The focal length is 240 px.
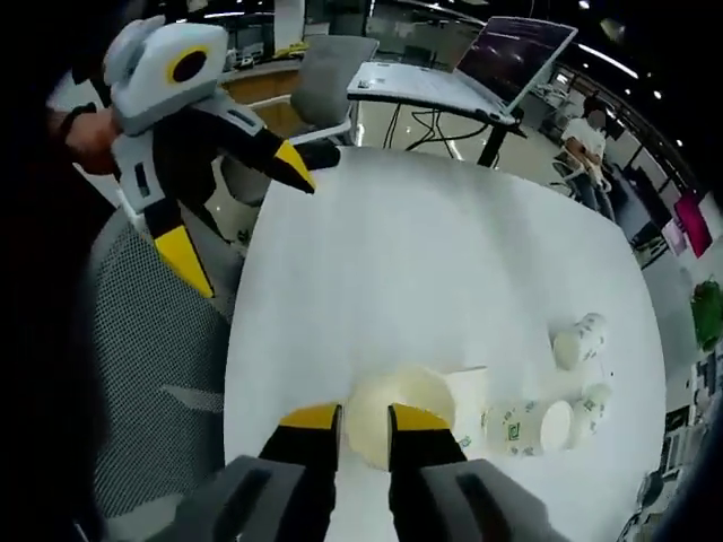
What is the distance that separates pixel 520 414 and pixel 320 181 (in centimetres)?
41.6

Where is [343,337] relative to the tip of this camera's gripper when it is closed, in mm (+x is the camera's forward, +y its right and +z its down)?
(118, -30, -6)

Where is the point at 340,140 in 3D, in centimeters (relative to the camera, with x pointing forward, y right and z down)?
(71.9, -7.6, -52.7)

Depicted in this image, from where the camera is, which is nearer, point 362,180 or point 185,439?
point 185,439

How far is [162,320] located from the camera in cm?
18.0

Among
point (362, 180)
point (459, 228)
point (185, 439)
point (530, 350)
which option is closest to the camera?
point (185, 439)

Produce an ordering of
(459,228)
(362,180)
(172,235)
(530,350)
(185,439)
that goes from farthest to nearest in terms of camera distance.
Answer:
(362,180) > (459,228) > (530,350) > (185,439) > (172,235)

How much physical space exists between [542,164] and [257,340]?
11.679 ft

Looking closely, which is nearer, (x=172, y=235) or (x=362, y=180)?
(x=172, y=235)

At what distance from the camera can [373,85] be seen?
270mm

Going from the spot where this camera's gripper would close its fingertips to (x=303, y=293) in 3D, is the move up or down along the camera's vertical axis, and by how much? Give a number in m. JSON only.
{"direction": "up", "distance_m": 0.052}

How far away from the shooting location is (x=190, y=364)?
20.4 cm

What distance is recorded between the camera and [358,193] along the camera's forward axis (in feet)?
1.13

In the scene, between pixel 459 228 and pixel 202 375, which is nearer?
pixel 202 375

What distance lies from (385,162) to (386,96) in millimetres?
140

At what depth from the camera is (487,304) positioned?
0.28 m

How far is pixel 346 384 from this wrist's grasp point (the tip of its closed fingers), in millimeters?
107

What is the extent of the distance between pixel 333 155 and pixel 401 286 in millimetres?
269

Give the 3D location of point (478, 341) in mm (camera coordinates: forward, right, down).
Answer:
(254, 138, 61)

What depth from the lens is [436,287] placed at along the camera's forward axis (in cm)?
28.1

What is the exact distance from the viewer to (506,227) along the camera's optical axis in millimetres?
348

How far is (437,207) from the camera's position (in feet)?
1.14

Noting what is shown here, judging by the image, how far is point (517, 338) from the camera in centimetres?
25.9

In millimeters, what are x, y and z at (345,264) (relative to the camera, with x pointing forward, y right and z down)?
(285, -20, -30)

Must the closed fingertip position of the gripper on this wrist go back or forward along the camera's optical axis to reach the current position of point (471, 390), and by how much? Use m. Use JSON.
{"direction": "forward", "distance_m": 0.038}

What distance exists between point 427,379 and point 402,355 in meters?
0.10

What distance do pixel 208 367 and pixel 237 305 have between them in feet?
0.28
